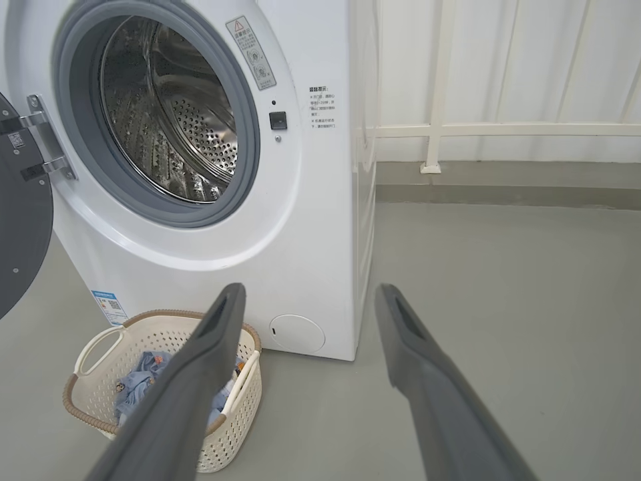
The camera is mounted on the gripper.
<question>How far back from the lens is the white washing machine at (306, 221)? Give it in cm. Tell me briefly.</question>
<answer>Approximately 45.8 cm.</answer>
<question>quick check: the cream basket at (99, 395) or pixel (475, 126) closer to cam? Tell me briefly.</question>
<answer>Going with the cream basket at (99, 395).</answer>
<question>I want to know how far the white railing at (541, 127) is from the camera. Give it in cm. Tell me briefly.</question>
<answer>It's about 105.2 cm away.</answer>
